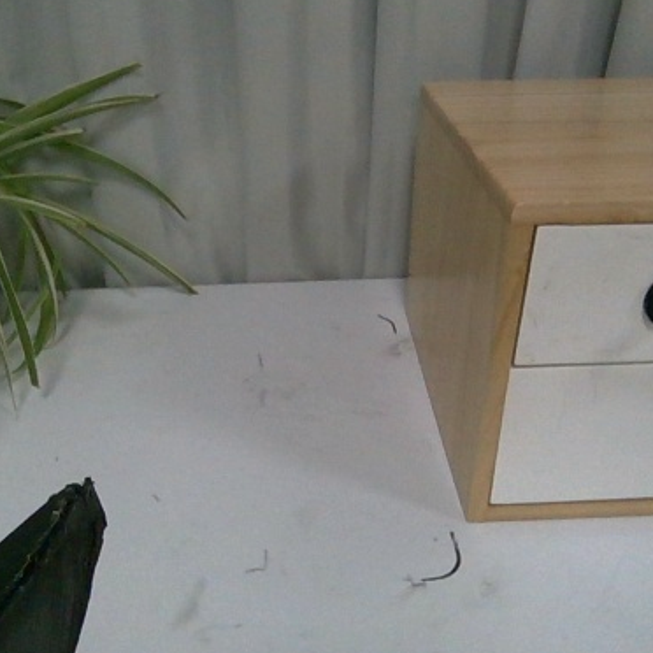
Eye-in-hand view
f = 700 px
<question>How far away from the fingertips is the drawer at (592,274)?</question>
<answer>Roughly 269 millimeters</answer>
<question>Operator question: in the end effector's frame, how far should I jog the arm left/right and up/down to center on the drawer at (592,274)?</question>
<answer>Right: 131 millimeters; down: 77 millimeters</answer>
